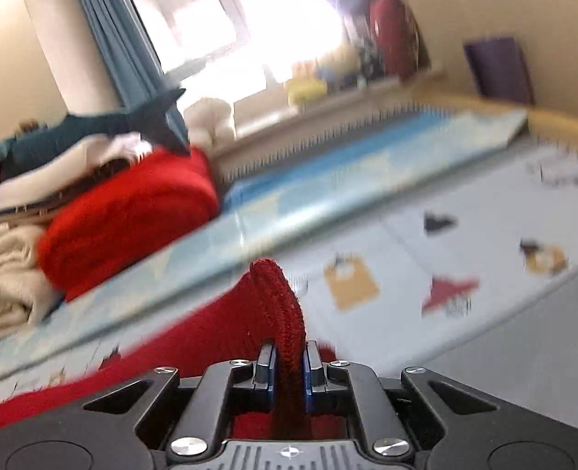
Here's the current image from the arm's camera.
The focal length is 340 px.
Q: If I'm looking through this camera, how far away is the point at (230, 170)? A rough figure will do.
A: ~135 cm.
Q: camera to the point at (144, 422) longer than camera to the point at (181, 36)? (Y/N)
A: N.
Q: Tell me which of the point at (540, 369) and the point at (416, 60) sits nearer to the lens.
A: The point at (540, 369).
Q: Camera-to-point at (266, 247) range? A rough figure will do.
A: ~65 cm.
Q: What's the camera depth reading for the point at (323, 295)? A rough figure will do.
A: ~46 cm.
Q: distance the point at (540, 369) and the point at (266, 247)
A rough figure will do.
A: ~51 cm.
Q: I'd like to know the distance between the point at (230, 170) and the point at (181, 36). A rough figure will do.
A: ~124 cm.
